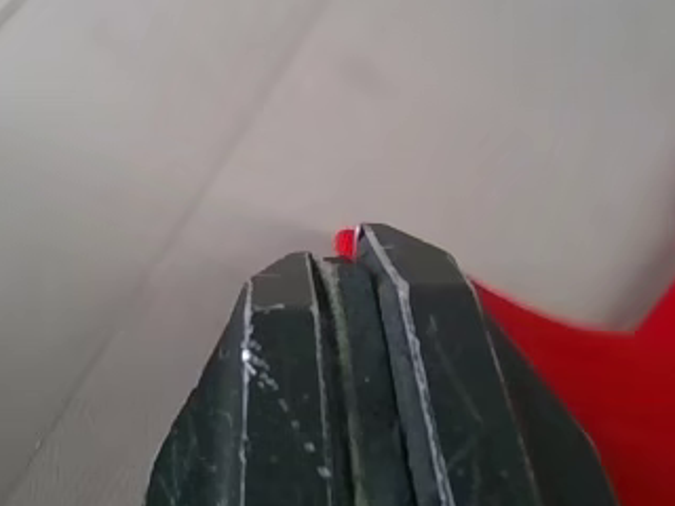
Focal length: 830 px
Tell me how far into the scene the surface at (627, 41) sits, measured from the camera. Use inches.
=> 5.6 inches
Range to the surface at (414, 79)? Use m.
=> 0.129 metres
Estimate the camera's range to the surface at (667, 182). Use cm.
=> 13.4 centimetres
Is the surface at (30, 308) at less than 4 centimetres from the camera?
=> No
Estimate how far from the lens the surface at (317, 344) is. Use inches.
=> 2.6 inches
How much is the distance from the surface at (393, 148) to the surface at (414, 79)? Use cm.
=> 1.3 centimetres
